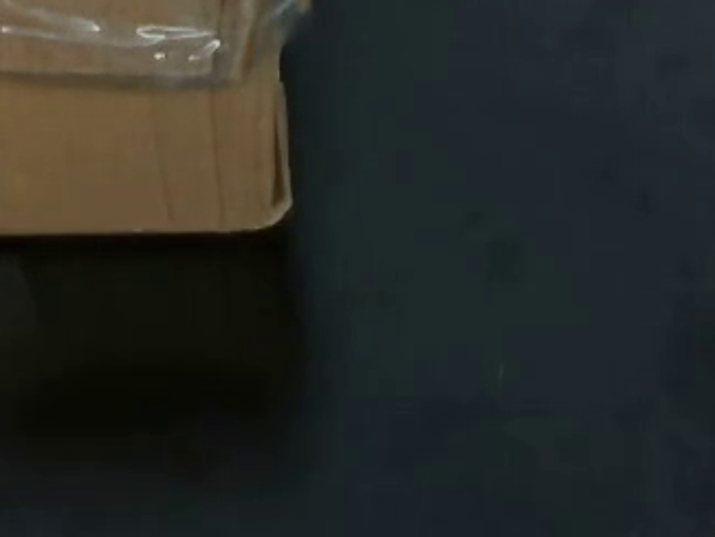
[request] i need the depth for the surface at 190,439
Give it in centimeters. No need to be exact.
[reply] Around 46cm.
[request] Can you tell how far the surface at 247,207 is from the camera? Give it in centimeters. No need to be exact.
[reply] Around 49cm.
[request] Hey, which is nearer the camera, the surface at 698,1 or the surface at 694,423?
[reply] The surface at 694,423.
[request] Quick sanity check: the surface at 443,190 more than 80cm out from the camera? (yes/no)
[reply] No.
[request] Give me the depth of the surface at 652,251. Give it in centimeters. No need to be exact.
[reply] Around 51cm.
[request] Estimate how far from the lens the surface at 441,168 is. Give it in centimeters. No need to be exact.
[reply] Around 53cm.
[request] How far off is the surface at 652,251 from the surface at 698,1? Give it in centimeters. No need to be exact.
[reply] Around 14cm.
